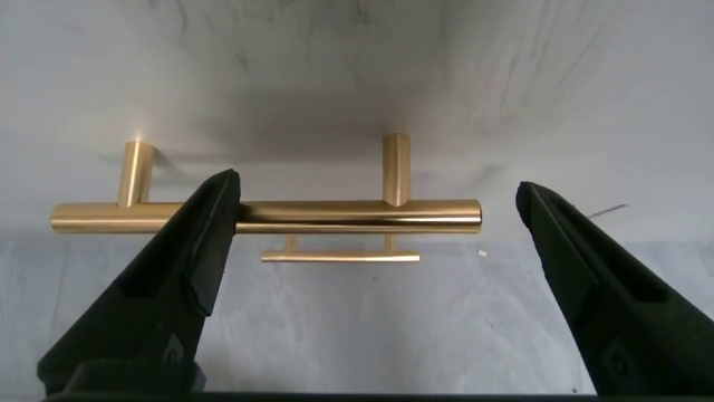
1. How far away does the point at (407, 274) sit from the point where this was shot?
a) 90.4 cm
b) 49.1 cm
b) 49.1 cm
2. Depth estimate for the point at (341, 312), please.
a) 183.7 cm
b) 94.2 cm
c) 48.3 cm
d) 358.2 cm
c) 48.3 cm
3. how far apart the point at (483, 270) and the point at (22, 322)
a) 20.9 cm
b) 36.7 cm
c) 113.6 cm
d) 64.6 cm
d) 64.6 cm
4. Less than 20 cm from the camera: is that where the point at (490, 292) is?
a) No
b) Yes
a) No
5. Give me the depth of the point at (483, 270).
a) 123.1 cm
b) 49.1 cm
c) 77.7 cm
b) 49.1 cm
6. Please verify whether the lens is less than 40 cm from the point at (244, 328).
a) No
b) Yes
a) No
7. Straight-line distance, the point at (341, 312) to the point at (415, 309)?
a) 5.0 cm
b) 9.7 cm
b) 9.7 cm
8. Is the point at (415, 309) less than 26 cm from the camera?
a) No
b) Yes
a) No
